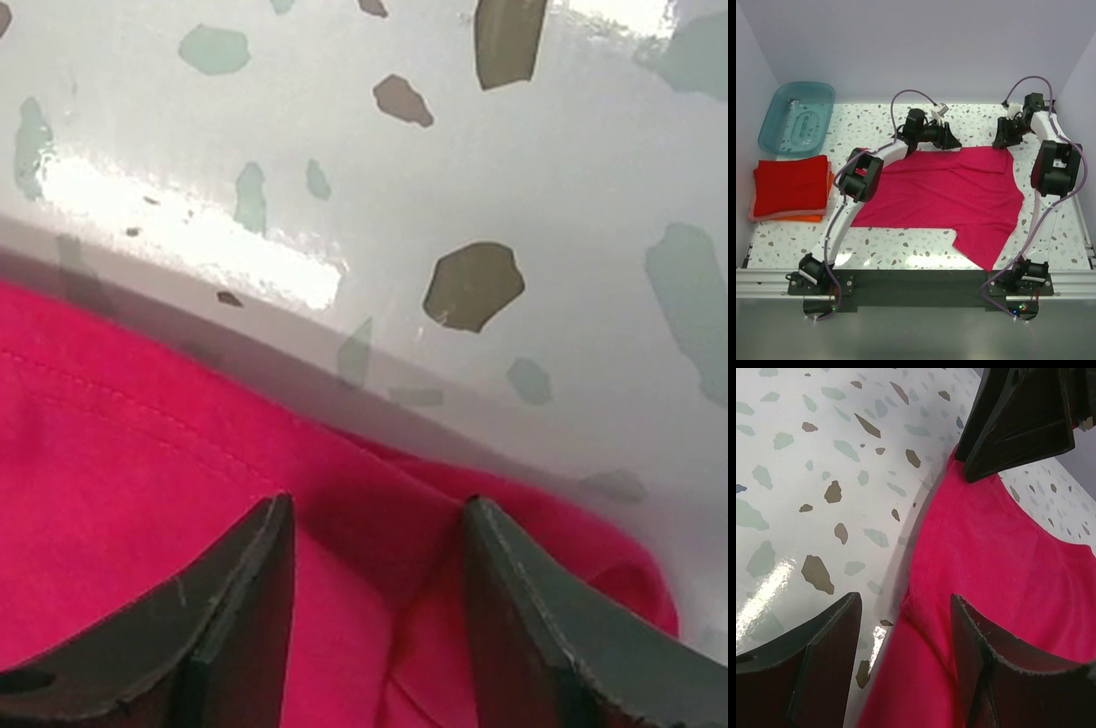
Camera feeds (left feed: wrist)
Distance of point (629, 10) from the lens in mm? Format: JSON
Answer: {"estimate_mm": 132}
Identify whichever of point (333, 557) and point (43, 617) lies farther from the camera. Format: JSON
Answer: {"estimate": "point (43, 617)"}
i need the depth for point (23, 467)
[mm] Format: JSON
Answer: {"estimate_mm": 190}
Is point (471, 608) located more distant from the camera compared to point (188, 143)? Format: JSON
Answer: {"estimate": false}
What's the distance to point (450, 347) from the camera position in mm? Format: JSON
Answer: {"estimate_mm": 160}
Length of the straight line joining point (471, 608) and point (450, 347) in mm? Format: JSON
Answer: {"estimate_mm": 50}
